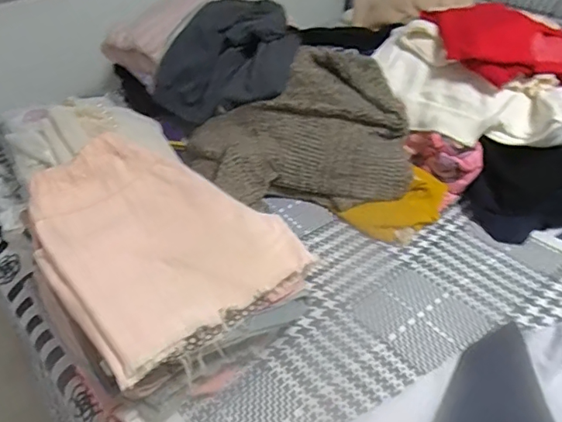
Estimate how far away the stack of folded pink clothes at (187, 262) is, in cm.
64.6
